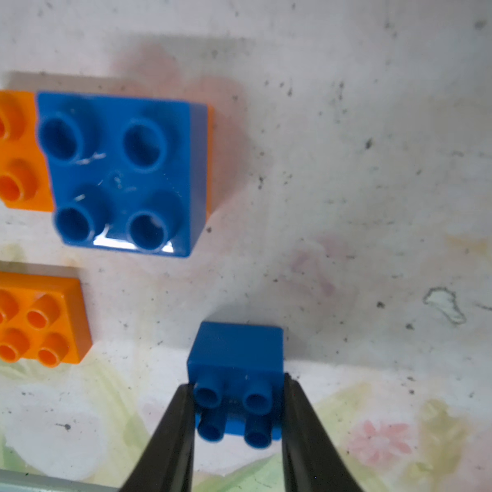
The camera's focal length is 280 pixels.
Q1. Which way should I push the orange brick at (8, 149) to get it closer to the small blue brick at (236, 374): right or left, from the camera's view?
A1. right

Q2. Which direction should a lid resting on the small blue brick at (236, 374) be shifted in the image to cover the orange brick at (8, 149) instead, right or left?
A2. left

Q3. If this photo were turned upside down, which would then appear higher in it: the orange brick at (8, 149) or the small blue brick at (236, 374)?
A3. the small blue brick

